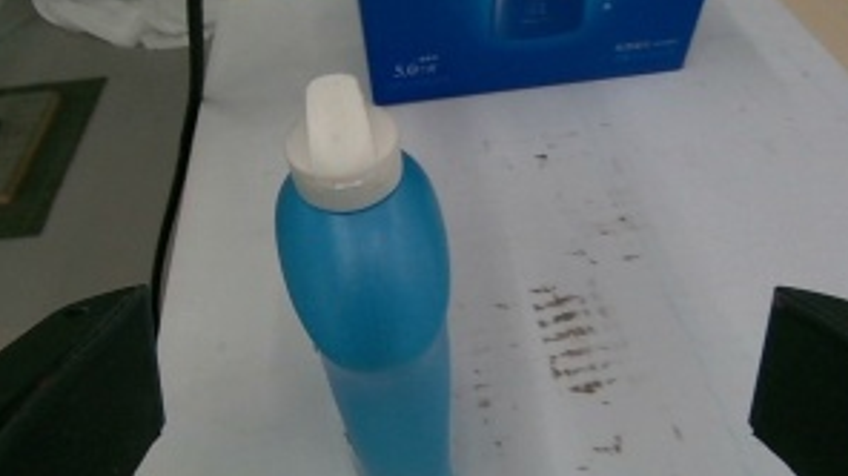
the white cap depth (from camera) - 166 millimetres
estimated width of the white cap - 31 millimetres
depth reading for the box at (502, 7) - 433 millimetres
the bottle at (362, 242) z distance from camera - 176 millimetres
